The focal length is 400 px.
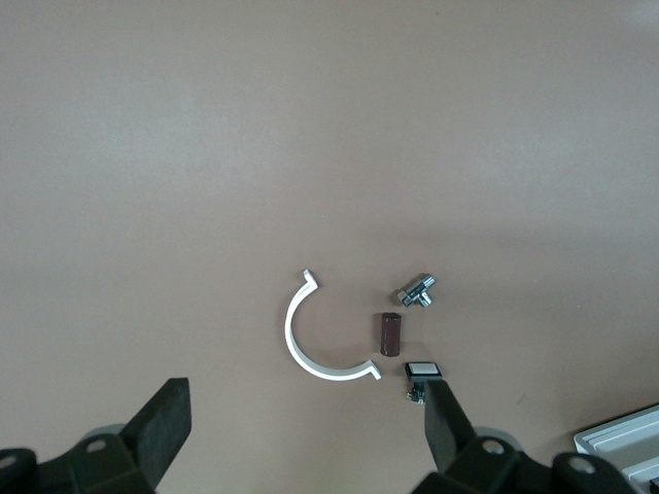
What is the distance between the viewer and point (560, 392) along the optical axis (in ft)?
2.13

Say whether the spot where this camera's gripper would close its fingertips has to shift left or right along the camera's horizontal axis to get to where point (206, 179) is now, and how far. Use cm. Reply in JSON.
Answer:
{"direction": "left", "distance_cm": 16.9}

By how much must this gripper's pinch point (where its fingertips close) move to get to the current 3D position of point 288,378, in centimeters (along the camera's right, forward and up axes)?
(-5.8, 45.9, -13.6)

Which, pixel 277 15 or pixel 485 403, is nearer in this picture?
pixel 277 15

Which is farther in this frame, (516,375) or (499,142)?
(516,375)

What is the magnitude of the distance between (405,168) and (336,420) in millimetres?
409

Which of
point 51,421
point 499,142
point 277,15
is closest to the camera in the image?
point 277,15

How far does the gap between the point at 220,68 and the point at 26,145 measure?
0.29 m

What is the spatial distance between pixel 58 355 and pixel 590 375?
841 mm

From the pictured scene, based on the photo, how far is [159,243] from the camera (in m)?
0.58

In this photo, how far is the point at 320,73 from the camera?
550 mm

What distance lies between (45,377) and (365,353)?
0.49 m

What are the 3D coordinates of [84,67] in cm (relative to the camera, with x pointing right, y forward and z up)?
(-33.5, 53.5, 24.9)

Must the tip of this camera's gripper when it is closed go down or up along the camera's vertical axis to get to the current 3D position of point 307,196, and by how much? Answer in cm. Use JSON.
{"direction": "up", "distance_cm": 14.2}

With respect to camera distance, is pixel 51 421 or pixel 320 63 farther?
pixel 51 421

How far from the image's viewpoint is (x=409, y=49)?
1.803ft

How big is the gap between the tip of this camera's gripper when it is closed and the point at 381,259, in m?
0.44

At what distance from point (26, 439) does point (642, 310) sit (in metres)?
0.99

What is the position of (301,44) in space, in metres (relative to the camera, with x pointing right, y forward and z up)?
(-0.043, 0.543, 0.283)

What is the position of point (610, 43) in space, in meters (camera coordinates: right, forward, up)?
(0.392, 0.560, 0.294)

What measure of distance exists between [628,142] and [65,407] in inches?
37.17

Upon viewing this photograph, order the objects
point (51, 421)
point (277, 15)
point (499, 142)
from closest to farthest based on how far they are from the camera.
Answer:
point (277, 15) < point (499, 142) < point (51, 421)

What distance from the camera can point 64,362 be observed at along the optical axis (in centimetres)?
60.3

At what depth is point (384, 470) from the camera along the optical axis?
65.8 centimetres

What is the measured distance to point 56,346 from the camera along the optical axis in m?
0.60

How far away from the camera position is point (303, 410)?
2.078 ft

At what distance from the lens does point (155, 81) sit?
54.2 cm
